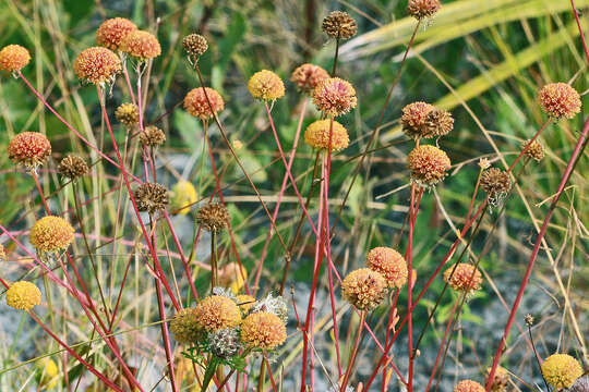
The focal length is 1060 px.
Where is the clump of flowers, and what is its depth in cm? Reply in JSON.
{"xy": [323, 135], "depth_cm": 59.4}
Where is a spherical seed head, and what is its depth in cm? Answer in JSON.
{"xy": [97, 65], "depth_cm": 59.1}
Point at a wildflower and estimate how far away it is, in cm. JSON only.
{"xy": [263, 331], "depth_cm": 50.7}
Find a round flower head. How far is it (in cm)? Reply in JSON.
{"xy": [334, 97], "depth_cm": 56.8}
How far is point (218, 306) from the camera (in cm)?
51.4
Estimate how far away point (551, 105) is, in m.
0.566
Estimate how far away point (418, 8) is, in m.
0.597
